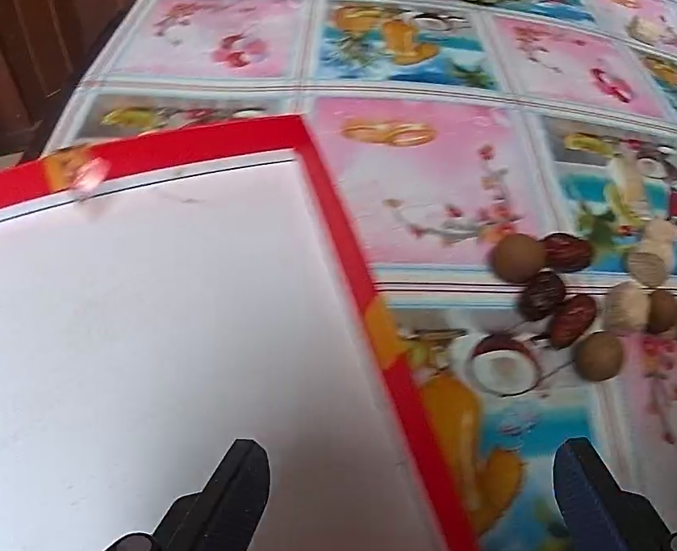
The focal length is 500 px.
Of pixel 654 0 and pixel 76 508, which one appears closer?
pixel 76 508

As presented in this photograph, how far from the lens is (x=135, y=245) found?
0.221 metres

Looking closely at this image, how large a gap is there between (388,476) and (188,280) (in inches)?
4.64

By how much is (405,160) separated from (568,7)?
32.8cm

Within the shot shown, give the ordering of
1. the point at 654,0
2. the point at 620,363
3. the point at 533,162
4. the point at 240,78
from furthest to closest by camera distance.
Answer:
the point at 654,0, the point at 240,78, the point at 533,162, the point at 620,363

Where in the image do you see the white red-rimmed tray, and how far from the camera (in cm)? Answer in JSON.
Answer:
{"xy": [70, 366], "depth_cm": 18.4}

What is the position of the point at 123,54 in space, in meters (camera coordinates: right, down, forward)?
(-0.161, -0.161, 0.314)

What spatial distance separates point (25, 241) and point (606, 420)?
29.0 cm

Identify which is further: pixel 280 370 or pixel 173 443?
pixel 280 370

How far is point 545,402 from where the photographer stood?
19.4cm

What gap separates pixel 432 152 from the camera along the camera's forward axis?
27.6 centimetres

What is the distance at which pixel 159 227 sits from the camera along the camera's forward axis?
0.750 ft

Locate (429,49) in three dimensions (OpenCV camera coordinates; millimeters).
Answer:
(63, -170, 342)

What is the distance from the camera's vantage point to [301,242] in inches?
9.07

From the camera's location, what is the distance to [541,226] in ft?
0.819

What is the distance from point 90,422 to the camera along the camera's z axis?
0.173 meters

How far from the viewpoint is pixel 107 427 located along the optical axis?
0.172m

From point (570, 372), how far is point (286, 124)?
18.1 centimetres
